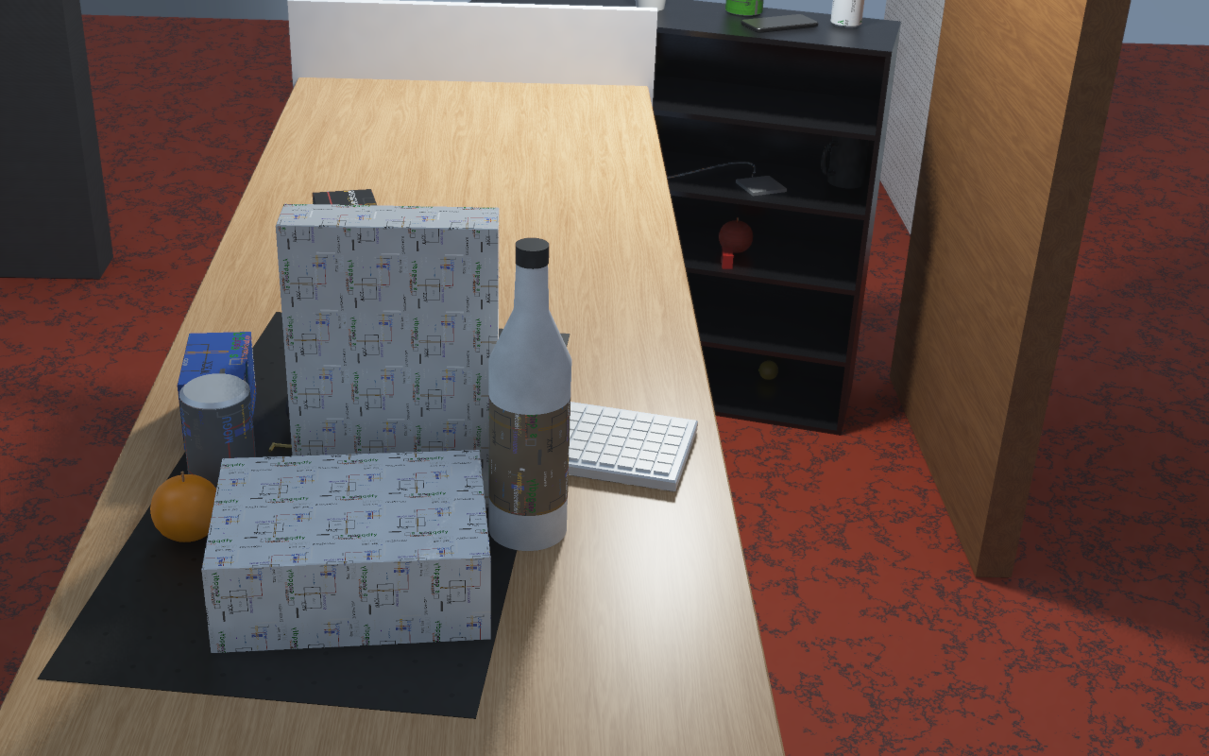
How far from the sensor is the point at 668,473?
59.72 inches

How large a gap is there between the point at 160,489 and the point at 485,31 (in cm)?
146.6

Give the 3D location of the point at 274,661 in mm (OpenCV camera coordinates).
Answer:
(-280, 240, 1261)

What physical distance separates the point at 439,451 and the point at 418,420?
39mm

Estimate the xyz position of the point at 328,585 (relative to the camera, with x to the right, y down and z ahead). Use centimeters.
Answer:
(-23.2, 17.4, 124.8)

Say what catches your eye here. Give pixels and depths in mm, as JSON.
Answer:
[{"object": "bottle", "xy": [529, 414], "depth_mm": 1344}]

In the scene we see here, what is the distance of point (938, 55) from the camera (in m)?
3.00

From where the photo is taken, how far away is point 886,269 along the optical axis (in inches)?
153.54

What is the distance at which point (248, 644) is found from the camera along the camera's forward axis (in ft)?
4.16

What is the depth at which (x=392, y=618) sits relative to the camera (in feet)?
4.17

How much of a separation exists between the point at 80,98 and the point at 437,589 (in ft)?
8.56

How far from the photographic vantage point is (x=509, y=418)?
135.0cm

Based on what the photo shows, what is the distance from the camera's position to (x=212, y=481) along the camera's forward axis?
143.4 centimetres

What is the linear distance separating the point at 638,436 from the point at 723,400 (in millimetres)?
1668

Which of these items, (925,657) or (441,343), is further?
(925,657)

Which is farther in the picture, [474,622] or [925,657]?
[925,657]

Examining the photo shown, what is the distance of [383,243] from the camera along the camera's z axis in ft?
4.38

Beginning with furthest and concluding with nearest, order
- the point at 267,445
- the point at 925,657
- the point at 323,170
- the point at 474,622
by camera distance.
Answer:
the point at 925,657 → the point at 323,170 → the point at 267,445 → the point at 474,622
